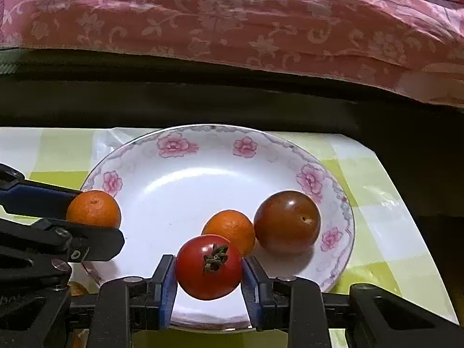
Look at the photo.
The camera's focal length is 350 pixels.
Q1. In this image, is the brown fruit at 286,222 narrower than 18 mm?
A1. nope

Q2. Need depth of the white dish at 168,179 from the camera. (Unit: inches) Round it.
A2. 11

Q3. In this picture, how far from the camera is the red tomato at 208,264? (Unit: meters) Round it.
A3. 0.13

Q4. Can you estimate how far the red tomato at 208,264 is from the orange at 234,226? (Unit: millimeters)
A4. 75

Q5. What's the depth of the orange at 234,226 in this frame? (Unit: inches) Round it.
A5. 8

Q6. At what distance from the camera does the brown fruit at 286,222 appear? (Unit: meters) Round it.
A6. 0.20

